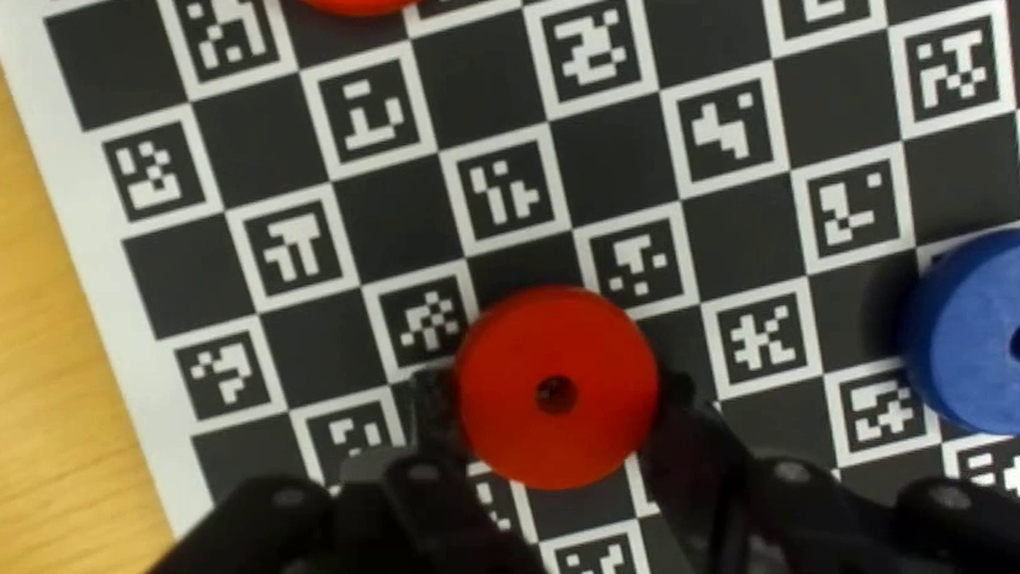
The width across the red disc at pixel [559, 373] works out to 1.4in.
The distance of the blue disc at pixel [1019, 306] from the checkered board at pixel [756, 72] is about 2.4in.
